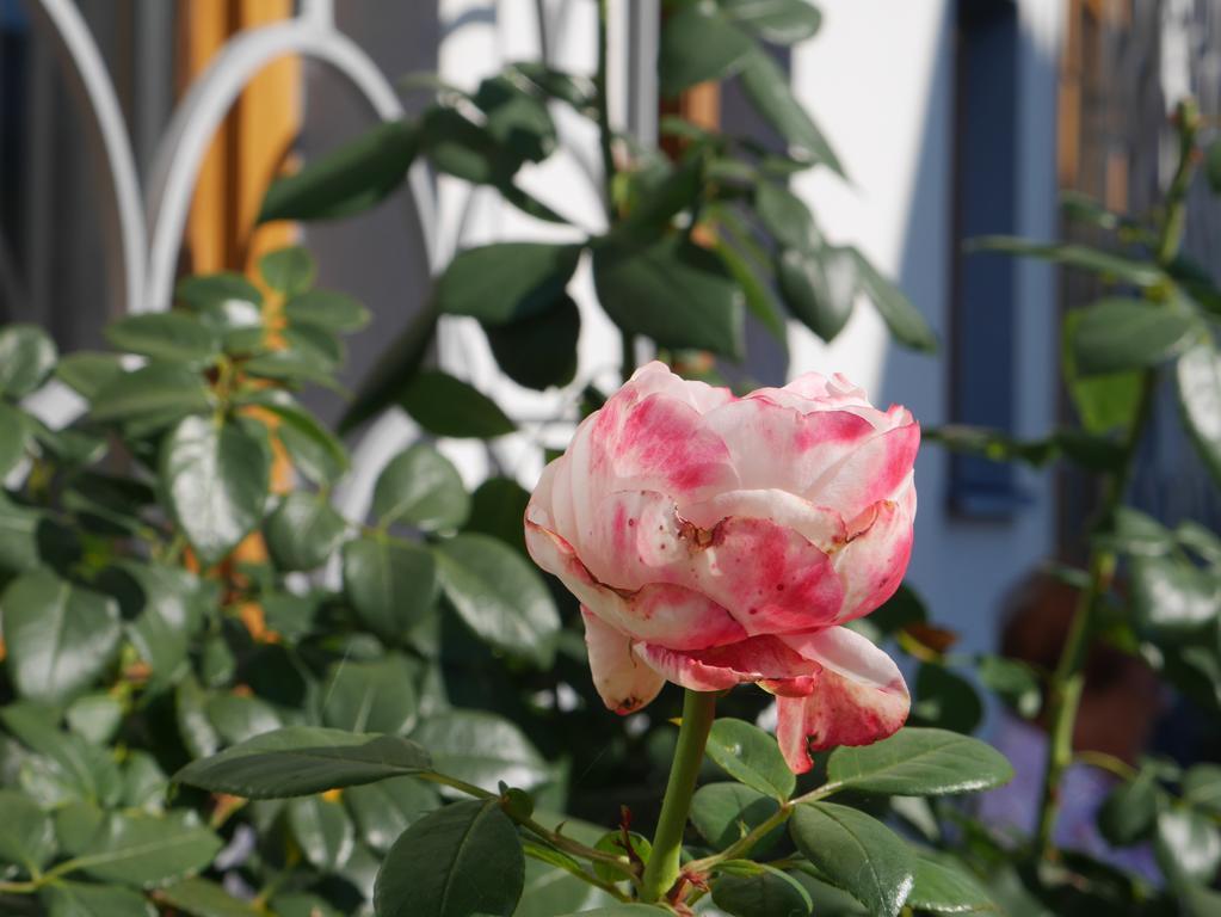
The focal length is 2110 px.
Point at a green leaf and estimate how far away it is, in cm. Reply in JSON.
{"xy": [306, 763], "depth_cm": 39.1}
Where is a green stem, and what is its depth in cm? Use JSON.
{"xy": [1114, 497], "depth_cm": 84.9}
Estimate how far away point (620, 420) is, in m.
0.361
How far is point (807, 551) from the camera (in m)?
0.348
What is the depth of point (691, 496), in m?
0.358
